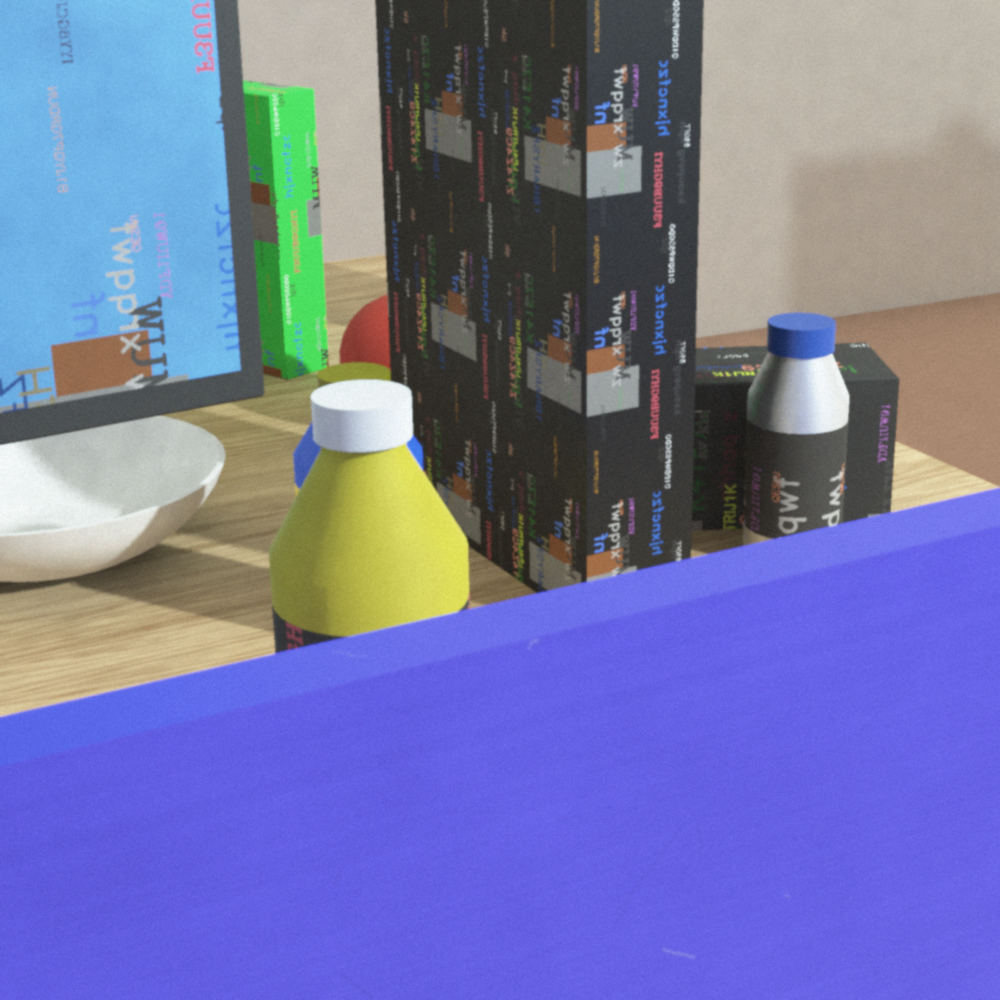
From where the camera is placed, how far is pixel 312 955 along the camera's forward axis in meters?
0.38

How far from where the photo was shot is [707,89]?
13.348ft

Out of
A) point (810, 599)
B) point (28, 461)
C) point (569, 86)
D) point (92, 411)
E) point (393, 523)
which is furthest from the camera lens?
point (28, 461)

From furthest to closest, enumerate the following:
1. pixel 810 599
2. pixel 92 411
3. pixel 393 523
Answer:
pixel 92 411, pixel 393 523, pixel 810 599

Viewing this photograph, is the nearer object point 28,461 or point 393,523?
point 393,523

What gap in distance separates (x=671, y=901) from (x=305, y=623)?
0.16 m

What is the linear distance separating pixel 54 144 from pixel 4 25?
0.135ft

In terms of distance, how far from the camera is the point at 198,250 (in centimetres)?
62.4

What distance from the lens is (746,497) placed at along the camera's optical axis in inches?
32.08

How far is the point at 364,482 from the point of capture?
0.52 meters

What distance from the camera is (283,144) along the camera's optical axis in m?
1.05

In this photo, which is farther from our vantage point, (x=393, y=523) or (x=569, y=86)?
(x=569, y=86)

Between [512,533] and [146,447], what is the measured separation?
217 mm

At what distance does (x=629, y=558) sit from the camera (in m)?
0.75

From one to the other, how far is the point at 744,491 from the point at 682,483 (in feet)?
0.24

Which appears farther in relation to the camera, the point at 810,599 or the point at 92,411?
the point at 92,411

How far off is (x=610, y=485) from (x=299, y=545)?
0.23m

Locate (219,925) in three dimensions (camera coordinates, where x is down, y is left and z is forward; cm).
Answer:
(8.8, 5.8, 36.4)

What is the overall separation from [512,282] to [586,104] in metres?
0.10

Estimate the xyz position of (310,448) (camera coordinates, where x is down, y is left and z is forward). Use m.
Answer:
(-0.021, 0.078, 0.722)

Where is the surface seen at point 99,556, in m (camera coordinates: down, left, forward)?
(0.025, 0.178, 0.783)

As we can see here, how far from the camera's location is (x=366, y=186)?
3.79 meters

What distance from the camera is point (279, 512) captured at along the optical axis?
0.89 meters
